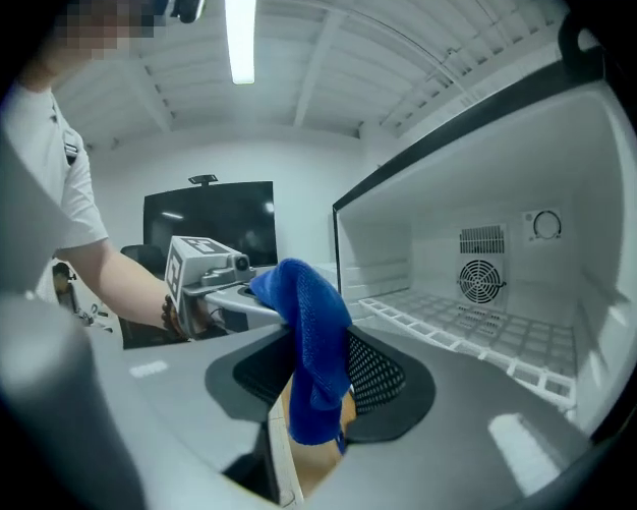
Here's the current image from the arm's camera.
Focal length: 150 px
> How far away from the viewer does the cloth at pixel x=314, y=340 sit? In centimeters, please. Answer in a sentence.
The range from the camera to the cloth at pixel x=314, y=340 is 8.8 cm.
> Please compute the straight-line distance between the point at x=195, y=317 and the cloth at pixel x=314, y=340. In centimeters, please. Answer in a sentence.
The vector from the point at x=195, y=317 to the cloth at pixel x=314, y=340 has a length of 12.4 cm.
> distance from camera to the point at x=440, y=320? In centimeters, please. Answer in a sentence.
From the lens, the point at x=440, y=320 is about 19.9 cm away.
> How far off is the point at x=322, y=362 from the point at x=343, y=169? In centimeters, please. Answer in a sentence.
The vector from the point at x=343, y=169 to the point at x=322, y=362 has a length of 210.8 cm.
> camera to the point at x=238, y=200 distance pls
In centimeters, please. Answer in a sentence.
The camera depth at the point at x=238, y=200 is 116.0 cm.
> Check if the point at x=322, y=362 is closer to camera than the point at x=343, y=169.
yes
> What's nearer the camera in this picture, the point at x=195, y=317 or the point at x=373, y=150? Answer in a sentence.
Weighing the point at x=195, y=317 against the point at x=373, y=150 for camera distance, the nearer is the point at x=195, y=317.
